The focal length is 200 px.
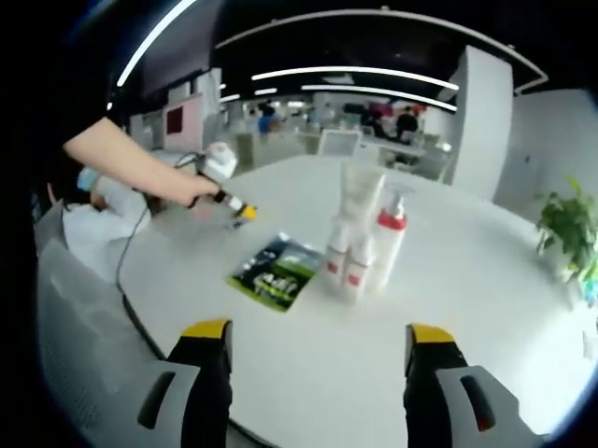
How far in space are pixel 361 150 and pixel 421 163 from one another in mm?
749

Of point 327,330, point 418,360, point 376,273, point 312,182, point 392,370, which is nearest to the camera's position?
point 418,360

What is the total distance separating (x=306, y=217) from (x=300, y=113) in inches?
156.75

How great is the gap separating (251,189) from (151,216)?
0.36m

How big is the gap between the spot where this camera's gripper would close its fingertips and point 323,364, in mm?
119

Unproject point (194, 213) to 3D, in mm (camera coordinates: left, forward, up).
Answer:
(331, 495, 58)

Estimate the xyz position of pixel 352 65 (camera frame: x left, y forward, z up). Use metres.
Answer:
(-0.859, 2.929, 3.464)

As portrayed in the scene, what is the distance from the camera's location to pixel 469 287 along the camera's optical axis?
28.7 centimetres

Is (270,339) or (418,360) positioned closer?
(418,360)

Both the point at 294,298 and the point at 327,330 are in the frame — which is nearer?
the point at 327,330

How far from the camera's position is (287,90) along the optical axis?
363.5 centimetres

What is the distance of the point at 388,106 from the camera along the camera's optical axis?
3247mm

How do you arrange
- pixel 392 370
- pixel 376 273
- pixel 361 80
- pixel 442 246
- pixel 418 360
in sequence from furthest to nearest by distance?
pixel 361 80, pixel 442 246, pixel 376 273, pixel 392 370, pixel 418 360

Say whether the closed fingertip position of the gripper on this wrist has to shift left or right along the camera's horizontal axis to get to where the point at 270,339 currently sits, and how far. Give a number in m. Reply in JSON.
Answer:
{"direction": "left", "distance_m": 0.062}

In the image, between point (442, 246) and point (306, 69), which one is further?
point (306, 69)

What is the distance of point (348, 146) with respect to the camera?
1.83 meters

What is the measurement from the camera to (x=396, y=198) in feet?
0.73

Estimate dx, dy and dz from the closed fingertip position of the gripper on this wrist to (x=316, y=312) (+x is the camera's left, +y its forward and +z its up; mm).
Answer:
(4, 133, -54)

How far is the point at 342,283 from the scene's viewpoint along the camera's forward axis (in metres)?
0.26

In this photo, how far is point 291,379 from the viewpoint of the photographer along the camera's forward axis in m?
0.18

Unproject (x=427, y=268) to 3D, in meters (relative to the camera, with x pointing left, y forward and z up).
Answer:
(-0.230, 0.339, -0.069)

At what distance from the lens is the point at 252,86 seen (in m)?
3.62

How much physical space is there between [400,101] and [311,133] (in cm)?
234.2

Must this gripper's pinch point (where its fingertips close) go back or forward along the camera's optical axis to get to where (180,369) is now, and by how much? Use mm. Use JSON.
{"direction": "back", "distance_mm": 75}

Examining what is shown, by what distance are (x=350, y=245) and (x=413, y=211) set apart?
16.72 inches

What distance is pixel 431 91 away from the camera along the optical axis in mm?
2775
